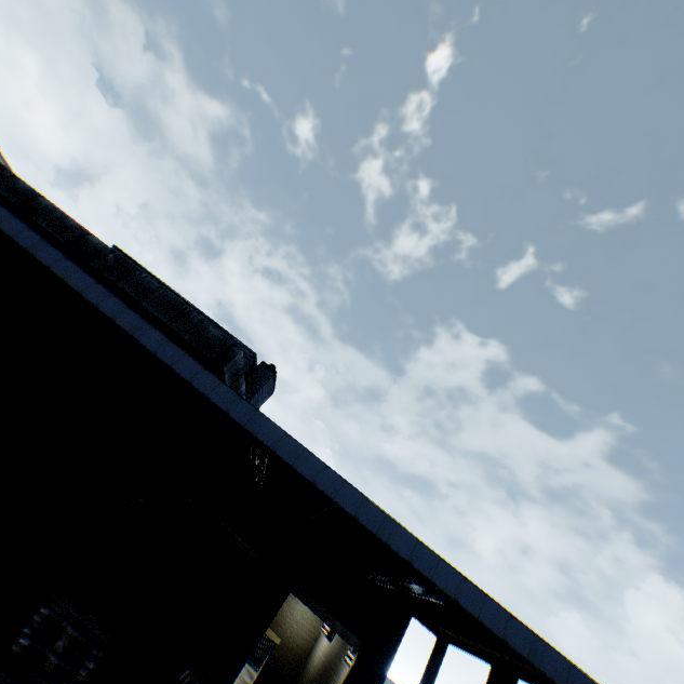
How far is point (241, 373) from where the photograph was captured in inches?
364

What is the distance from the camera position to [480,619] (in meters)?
5.46

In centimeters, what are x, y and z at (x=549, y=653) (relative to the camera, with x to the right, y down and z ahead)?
(327, 491, 544)

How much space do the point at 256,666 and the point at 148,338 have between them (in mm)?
21859

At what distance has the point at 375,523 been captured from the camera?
582 centimetres

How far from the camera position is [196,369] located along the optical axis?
6479 mm

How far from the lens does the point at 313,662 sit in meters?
13.3

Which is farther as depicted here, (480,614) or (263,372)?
(263,372)

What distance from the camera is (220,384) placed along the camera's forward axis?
21.1ft

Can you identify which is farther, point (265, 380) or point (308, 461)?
point (265, 380)

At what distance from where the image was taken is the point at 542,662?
5.35 m

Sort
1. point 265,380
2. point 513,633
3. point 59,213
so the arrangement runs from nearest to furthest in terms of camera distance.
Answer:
1. point 513,633
2. point 59,213
3. point 265,380

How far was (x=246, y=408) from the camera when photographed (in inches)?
248

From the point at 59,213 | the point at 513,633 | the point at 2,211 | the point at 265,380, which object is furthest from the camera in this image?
the point at 265,380

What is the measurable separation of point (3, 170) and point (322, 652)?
19096 mm

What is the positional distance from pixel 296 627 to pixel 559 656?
1331cm

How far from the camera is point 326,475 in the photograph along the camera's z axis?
6.03m

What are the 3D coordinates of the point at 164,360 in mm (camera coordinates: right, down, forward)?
(-3309, 351, 6430)

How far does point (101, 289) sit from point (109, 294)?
0.71ft

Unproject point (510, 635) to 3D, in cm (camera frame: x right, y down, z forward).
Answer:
(266, 464, 544)

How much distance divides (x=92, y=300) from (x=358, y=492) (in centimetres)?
621

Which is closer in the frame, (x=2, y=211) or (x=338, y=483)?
(x=338, y=483)

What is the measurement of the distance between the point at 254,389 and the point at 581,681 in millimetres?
10675
